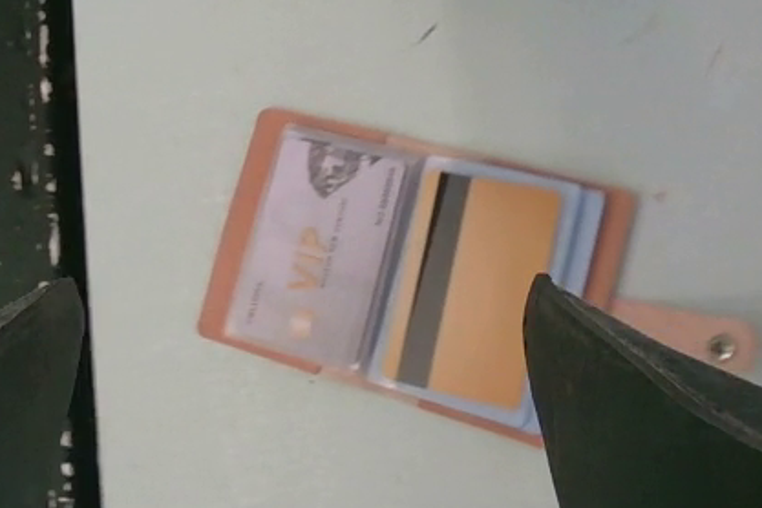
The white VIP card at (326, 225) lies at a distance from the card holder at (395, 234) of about 3.0cm.
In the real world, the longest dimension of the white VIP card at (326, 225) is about 9.3cm.
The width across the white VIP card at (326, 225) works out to 6.0cm.
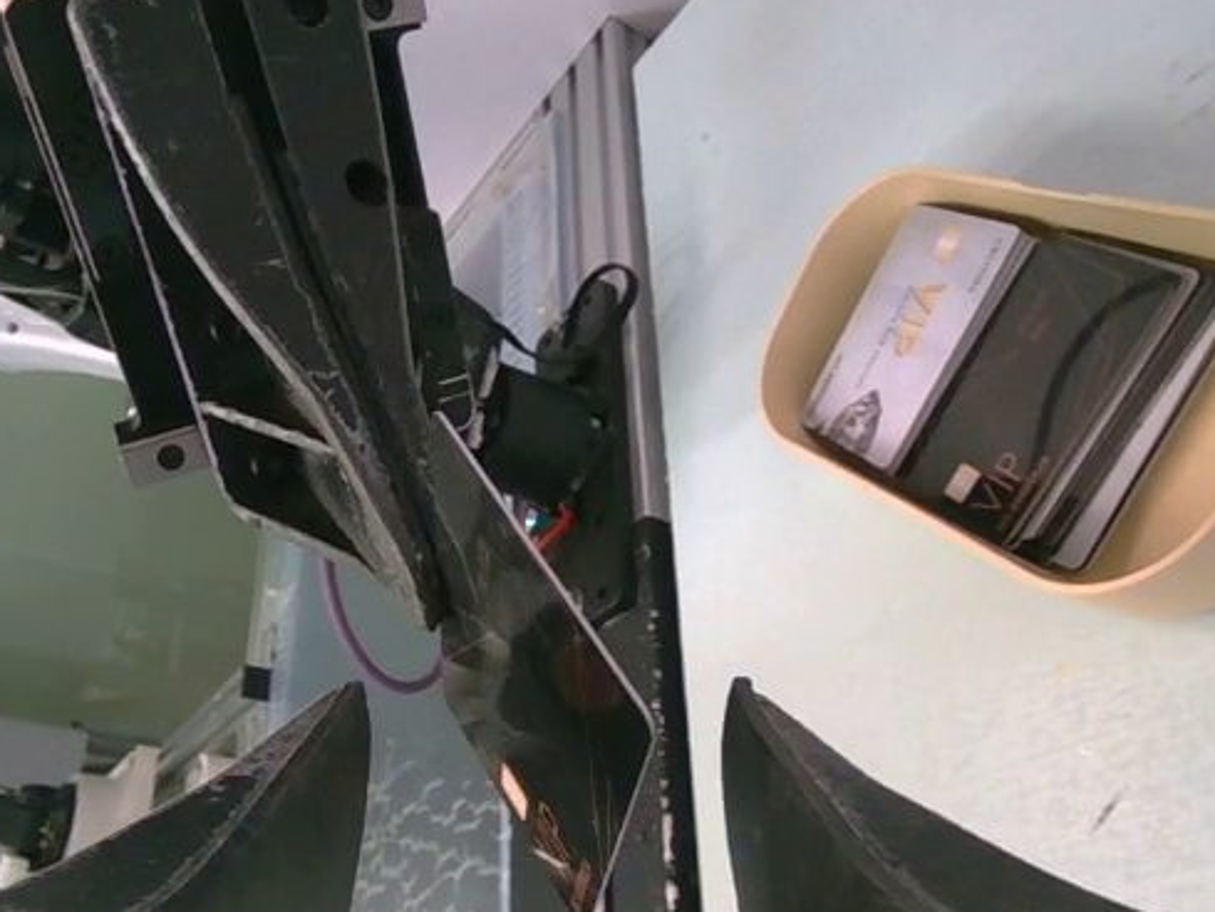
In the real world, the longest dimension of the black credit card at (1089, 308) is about 9.1cm.
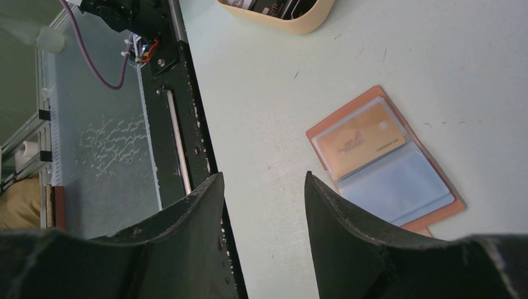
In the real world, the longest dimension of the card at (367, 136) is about 9.0cm.
